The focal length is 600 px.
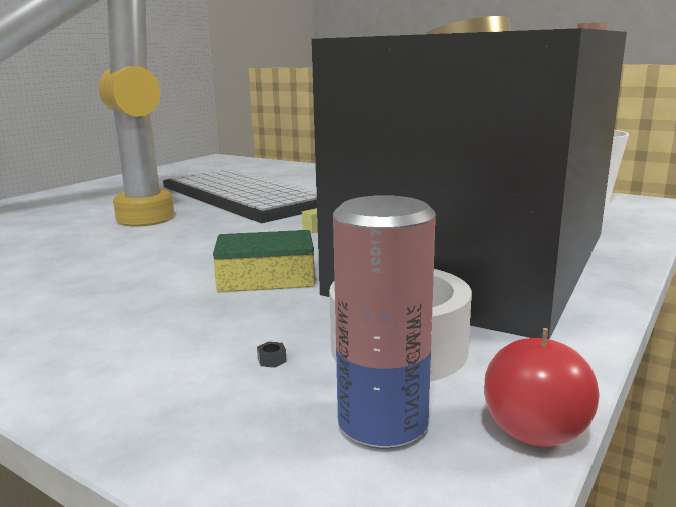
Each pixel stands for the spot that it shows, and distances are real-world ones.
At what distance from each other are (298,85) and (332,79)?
0.883 metres

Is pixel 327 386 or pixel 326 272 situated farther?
pixel 326 272

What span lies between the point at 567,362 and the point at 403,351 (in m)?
0.087

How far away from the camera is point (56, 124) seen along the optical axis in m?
0.992

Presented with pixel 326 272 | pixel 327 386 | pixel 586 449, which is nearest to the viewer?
pixel 586 449

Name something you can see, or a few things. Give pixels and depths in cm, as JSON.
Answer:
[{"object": "keyboard", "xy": [244, 194], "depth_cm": 85.8}, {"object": "sponge", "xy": [264, 261], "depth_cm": 54.9}, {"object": "nut", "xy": [271, 354], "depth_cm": 41.9}, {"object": "can", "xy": [383, 318], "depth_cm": 30.5}]

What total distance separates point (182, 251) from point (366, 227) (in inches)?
16.69

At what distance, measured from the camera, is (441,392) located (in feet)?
1.274

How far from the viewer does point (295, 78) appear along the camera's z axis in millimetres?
1322

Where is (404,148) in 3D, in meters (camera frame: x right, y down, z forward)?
(0.052, -0.081, 0.463)

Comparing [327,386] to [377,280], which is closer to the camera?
[377,280]

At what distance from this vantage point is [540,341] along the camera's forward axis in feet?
1.097

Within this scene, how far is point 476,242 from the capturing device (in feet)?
1.501

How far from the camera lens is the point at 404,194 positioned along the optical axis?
47.5cm

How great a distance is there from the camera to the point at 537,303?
0.448 meters

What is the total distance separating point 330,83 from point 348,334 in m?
0.240

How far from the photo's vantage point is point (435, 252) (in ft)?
1.564

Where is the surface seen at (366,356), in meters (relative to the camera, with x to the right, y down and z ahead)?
(0.015, 0.054, 0.314)
